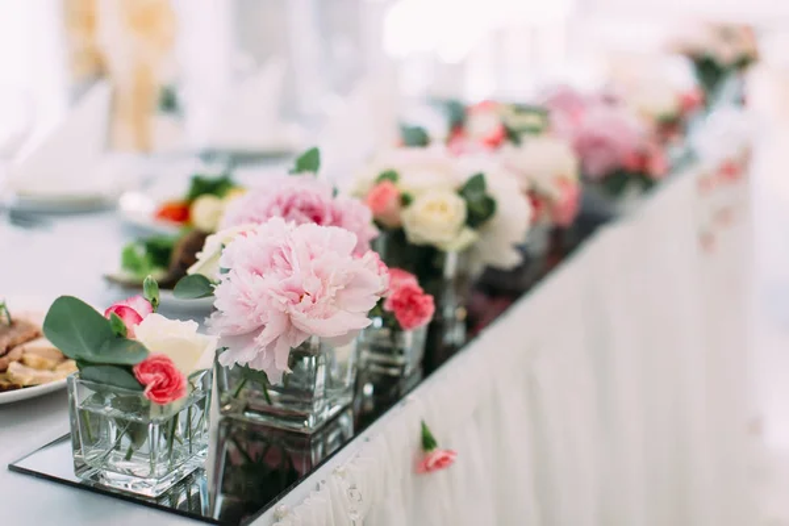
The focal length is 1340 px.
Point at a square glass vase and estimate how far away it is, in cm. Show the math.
Location: (137, 435)
Edges: (71, 434), (207, 437)
Span in the image = √((207 - 71)² + (437 - 434)²) = 136 px
True span ≈ 9.6 cm
Distance = focal length · true span / span in the image = 1340 · 9.6 / 136 = 94.6 cm
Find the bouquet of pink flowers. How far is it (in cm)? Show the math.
Location: (292, 292)
Edges: (211, 330), (375, 254)
Span in the image = √((375 - 211)² + (330 - 254)²) = 181 px
True span ≈ 13.2 cm
Distance = focal length · true span / span in the image = 1340 · 13.2 / 181 = 97.7 cm
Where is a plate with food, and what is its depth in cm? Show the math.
Location: (180, 205)
Edges: (121, 217), (242, 192)
Span in the image = √((242 - 121)² + (217 - 192)²) = 124 px
True span ≈ 14.3 cm
Distance = focal length · true span / span in the image = 1340 · 14.3 / 124 = 154.5 cm
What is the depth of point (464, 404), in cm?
119.4
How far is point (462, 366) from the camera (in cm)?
121.5
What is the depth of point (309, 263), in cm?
96.9
